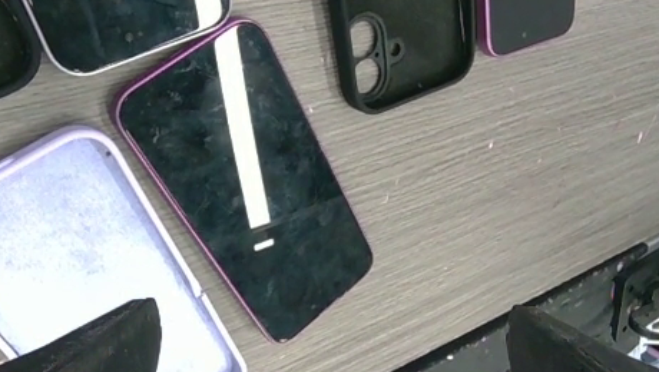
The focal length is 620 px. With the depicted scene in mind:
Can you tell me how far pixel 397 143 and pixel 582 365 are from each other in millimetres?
228

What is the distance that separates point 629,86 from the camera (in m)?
0.422

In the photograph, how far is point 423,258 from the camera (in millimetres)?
359

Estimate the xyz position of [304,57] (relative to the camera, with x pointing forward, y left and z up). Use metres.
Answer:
(0.278, 0.011, 0.056)

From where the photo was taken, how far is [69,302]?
0.248m

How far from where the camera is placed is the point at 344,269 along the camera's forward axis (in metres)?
0.315

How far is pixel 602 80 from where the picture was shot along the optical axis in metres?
0.404

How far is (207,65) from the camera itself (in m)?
0.248

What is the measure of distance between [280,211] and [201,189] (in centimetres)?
4.1

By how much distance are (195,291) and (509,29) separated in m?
0.207

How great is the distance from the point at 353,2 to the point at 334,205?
93mm

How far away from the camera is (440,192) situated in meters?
0.351

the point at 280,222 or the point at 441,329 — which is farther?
the point at 441,329

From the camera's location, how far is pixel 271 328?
0.299 meters

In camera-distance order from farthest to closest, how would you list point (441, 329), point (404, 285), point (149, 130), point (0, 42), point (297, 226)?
point (441, 329)
point (404, 285)
point (297, 226)
point (149, 130)
point (0, 42)

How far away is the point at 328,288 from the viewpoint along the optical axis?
0.313 meters

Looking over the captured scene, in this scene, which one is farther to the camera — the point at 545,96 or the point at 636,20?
the point at 636,20

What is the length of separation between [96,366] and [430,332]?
11.85 inches

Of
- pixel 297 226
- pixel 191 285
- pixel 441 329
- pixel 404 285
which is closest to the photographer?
pixel 191 285

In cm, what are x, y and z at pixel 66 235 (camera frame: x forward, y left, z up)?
(24.0, 10.1, -2.0)

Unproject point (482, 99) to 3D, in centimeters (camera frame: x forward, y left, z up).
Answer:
(34.7, -8.5, 4.7)

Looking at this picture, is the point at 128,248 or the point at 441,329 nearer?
the point at 128,248

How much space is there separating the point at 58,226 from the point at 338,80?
0.137m
